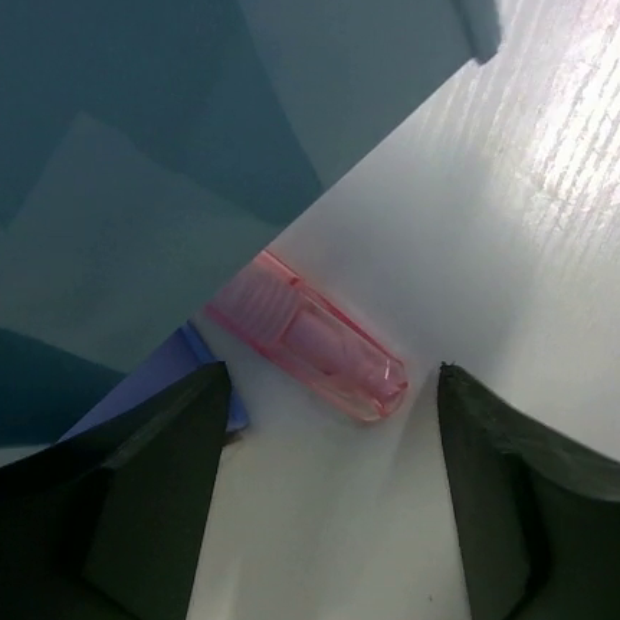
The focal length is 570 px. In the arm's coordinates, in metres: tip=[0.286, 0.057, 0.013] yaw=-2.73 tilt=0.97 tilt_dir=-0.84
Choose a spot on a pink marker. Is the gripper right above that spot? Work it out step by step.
Pink marker: pixel (268, 307)
Where the gripper would land: (344, 378)
Gap right in the picture ≈ -0.021 m
Gap up in the picture ≈ 0.020 m
Picture right, in the arm's axes = (cos(yaw), sin(yaw)) = (cos(-2.73), sin(-2.73)) = (-0.916, -0.400)
Picture up, in the arm's axes = (-sin(yaw), cos(yaw)) = (0.400, -0.916)
Move = gap right * picture right + gap up * picture up = -0.021 * (-0.916, -0.400) + 0.020 * (0.400, -0.916) = (0.027, -0.010) m
New position = tip + move = (0.286, 0.057) + (0.027, -0.010) = (0.313, 0.047) m
Distance to move = sqrt(0.027^2 + (-0.010)^2) = 0.029 m
Lined up (within 0.02 m)? 0.029 >= 0.02, so no
